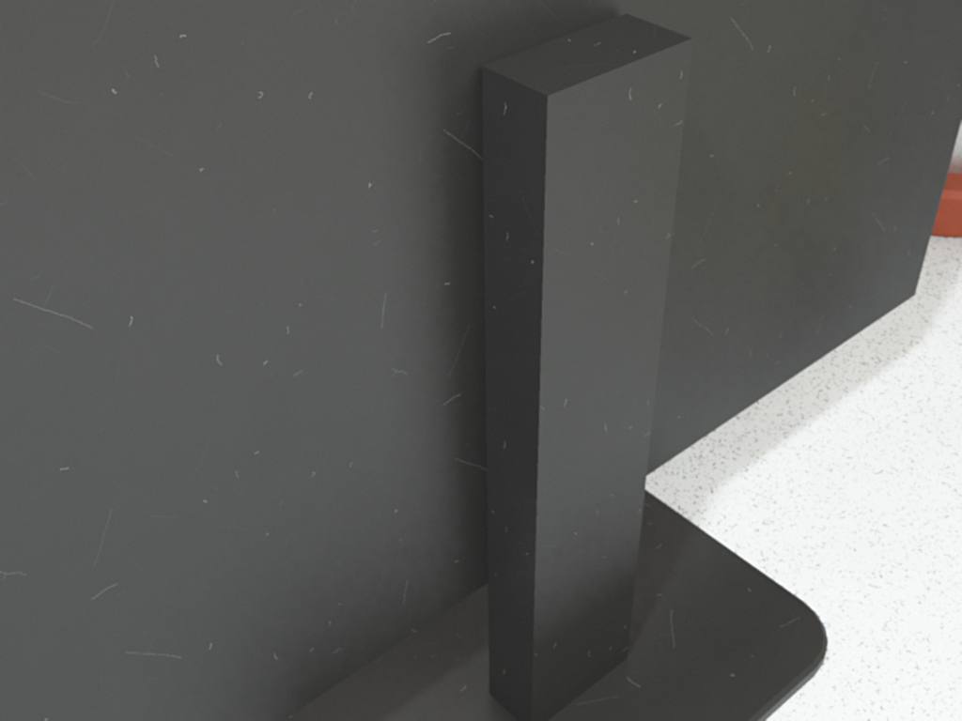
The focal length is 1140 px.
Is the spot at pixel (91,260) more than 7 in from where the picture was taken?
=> Yep
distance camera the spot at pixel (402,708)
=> 18.1 in
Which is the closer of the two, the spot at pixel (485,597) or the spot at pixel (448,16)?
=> The spot at pixel (448,16)
